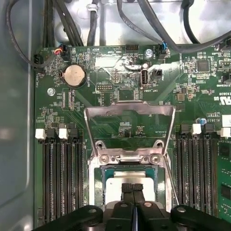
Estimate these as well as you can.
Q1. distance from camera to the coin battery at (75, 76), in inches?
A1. 7.1in.

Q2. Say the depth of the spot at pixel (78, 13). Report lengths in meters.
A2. 0.209m.

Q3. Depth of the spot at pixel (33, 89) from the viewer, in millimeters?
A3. 185mm.

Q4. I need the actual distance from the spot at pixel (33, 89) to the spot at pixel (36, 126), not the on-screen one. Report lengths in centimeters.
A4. 3.5cm.

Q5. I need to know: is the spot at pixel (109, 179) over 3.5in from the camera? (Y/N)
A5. Y.

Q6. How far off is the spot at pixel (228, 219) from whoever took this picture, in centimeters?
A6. 15.1cm.

